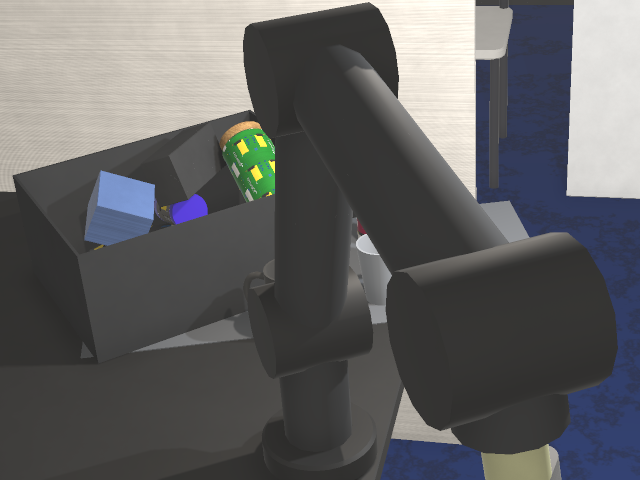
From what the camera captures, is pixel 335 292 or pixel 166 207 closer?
pixel 335 292

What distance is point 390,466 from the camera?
2558 mm

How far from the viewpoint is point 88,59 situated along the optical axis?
2331mm

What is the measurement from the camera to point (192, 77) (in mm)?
2300

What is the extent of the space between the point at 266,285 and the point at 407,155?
0.466m

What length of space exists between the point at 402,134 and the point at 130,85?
1.536m

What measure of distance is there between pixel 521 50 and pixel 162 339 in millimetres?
3372

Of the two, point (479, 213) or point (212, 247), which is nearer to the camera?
point (479, 213)

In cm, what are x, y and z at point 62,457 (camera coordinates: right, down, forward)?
(-31.7, 26.8, 143.4)

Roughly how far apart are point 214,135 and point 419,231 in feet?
3.456

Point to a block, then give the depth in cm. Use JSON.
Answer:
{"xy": [184, 164], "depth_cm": 171.6}

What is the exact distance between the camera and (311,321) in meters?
1.253

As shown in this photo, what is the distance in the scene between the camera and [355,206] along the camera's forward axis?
0.882 meters

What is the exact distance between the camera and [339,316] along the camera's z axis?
1270mm

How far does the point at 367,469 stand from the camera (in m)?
1.368

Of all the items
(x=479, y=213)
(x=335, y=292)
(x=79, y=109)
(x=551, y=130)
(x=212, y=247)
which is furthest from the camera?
(x=551, y=130)

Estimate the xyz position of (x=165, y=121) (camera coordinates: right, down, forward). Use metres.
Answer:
(-0.313, -0.240, 2.363)

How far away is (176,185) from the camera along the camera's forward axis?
5.585ft
